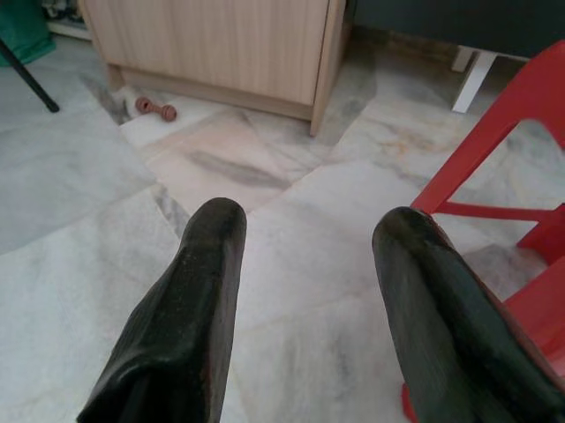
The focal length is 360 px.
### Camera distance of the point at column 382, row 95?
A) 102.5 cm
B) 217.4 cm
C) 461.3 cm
A

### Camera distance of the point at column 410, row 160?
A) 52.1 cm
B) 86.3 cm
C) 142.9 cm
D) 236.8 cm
B

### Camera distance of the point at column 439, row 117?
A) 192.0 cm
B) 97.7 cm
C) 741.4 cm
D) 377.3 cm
B

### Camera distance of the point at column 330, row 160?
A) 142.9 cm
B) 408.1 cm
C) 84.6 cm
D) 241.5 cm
C

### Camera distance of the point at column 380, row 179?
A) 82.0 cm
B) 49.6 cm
A

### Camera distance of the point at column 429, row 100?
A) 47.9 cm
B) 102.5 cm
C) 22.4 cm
B

